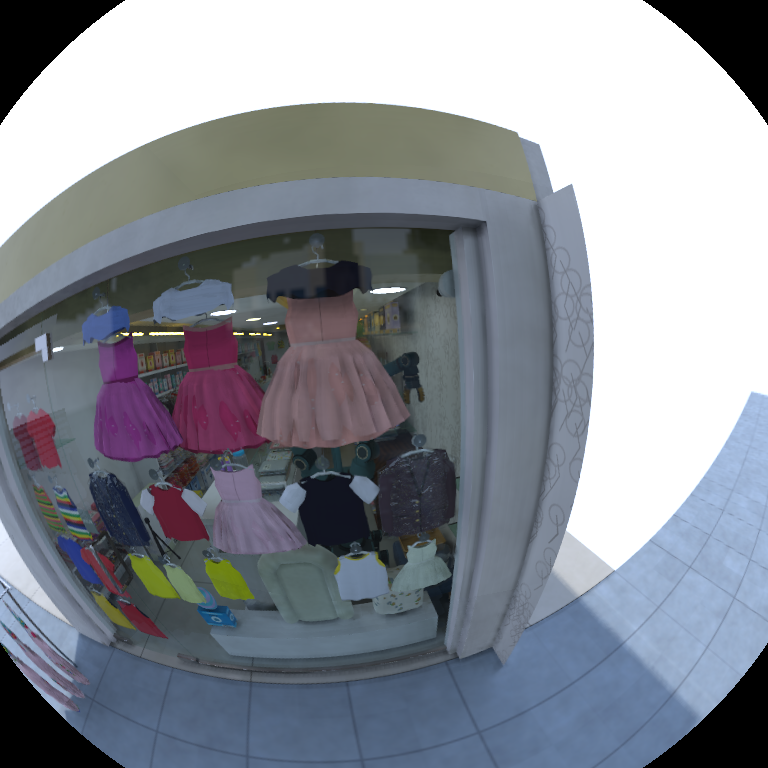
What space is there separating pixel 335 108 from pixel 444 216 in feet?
1.532

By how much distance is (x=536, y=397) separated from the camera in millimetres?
769

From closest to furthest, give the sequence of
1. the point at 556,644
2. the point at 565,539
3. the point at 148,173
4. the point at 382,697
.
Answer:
the point at 148,173 < the point at 382,697 < the point at 556,644 < the point at 565,539

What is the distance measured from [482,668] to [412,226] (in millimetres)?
2182

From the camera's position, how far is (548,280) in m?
0.715

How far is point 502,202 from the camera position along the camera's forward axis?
646mm

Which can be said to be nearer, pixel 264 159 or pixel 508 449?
pixel 264 159

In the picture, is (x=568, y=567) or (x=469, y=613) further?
(x=568, y=567)

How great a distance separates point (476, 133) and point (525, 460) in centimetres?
106.8

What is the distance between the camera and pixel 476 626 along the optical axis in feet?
3.184

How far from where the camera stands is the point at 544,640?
1.011 meters

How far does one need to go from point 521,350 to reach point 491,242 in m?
0.317

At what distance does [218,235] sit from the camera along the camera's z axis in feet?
1.808

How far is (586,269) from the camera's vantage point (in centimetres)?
56.4

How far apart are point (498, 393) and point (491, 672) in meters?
1.679

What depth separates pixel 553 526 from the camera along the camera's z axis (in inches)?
30.19

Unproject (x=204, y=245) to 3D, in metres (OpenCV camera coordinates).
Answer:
(-0.489, -0.377, 0.585)

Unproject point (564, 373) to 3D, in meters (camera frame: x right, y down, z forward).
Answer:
(0.543, -0.032, 0.720)

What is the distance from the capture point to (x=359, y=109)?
20.41 inches

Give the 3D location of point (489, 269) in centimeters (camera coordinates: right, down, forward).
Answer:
(29.2, -31.7, 69.0)

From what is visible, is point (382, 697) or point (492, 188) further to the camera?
point (382, 697)

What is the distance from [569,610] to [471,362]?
77.39 inches

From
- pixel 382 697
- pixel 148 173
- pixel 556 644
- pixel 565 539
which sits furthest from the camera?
pixel 565 539
